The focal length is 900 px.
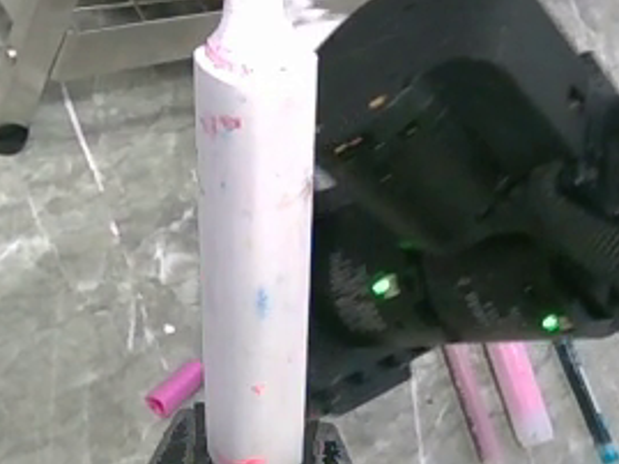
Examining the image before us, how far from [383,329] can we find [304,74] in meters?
0.234

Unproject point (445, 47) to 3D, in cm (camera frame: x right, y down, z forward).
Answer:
(3.2, -4.4, 22.2)

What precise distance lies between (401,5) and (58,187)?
243 millimetres

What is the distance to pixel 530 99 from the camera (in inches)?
8.75

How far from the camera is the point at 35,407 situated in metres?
0.380

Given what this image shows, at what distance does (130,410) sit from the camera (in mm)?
400

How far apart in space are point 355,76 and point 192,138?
0.849ft

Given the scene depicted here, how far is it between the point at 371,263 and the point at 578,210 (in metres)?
0.090

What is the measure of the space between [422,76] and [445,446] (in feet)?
0.974

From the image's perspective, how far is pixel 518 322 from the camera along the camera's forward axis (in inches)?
10.97

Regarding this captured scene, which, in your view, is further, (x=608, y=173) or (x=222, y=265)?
(x=608, y=173)

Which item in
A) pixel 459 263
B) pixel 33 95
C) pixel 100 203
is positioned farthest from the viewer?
pixel 100 203

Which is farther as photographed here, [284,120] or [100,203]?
[100,203]

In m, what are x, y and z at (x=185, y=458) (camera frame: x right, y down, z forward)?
(-0.016, 0.029, 0.114)

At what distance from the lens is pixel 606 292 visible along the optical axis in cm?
25.0

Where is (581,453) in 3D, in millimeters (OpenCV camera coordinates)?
(160, 130, 518)

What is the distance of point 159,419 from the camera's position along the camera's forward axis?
404 mm

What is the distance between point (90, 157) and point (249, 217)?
1.225ft

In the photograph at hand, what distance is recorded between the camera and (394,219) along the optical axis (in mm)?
254

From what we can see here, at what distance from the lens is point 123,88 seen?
47.9 cm

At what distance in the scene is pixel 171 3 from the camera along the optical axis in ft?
1.532

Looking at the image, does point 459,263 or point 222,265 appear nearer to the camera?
point 222,265

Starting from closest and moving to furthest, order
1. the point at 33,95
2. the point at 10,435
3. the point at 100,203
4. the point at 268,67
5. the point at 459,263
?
the point at 268,67 < the point at 459,263 < the point at 10,435 < the point at 33,95 < the point at 100,203
